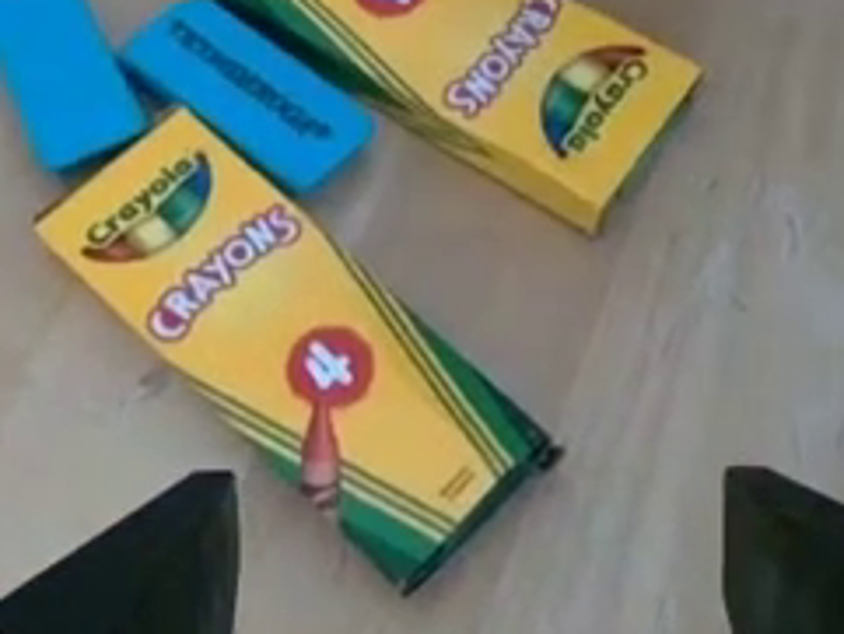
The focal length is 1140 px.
Which of the two, the yellow crayon box located at (x=383, y=425) or the light-blue block located at (x=71, y=92), is longer in real life?
A. the yellow crayon box
B. the light-blue block
=> A
which way does the yellow crayon box located at (x=383, y=425) need to move to get to the light-blue block located at (x=71, y=92)? left or right?
A. right
B. left
=> B
To get to the yellow crayon box located at (x=383, y=425), what vertical direction in the photo does the light-blue block located at (x=71, y=92) need to move in?
A. down
B. up
=> A
